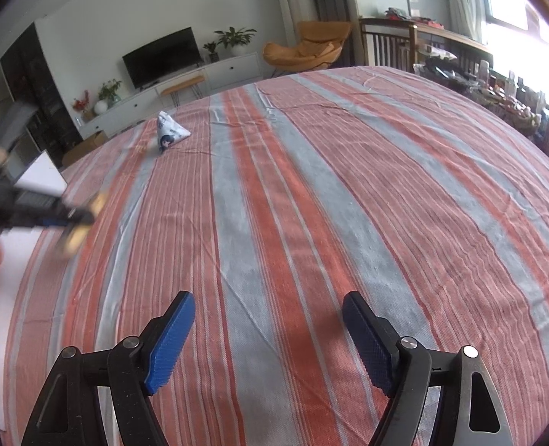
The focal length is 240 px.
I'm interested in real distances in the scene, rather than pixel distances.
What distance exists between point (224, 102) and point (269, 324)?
0.43 m

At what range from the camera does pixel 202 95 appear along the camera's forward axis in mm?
2294

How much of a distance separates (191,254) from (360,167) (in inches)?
6.34

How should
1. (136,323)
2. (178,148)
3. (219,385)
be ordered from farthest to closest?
(178,148) → (136,323) → (219,385)

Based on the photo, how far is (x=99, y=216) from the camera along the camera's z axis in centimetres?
23.4

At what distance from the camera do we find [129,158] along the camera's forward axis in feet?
1.09

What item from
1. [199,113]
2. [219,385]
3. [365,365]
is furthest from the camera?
[199,113]

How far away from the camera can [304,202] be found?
0.18 meters

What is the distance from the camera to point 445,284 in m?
0.11

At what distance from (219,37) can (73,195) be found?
2645 millimetres

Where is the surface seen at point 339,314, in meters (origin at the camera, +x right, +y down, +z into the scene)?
(0.036, 0.049, 0.118)

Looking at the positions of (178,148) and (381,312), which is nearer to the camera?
(381,312)

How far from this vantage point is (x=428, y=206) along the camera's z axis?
0.514ft

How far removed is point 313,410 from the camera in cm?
8.4

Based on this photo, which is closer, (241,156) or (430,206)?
(430,206)

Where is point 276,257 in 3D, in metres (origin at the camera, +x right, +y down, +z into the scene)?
(0.001, 0.022, 0.150)

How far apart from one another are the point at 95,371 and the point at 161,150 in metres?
0.33

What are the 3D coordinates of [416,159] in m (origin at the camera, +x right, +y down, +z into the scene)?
(0.140, -0.064, 0.198)

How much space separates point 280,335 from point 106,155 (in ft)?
1.63

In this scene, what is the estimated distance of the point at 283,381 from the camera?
0.10 m

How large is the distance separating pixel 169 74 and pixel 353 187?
2.86 meters

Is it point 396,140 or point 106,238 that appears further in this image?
point 396,140

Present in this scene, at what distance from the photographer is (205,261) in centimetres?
15.8
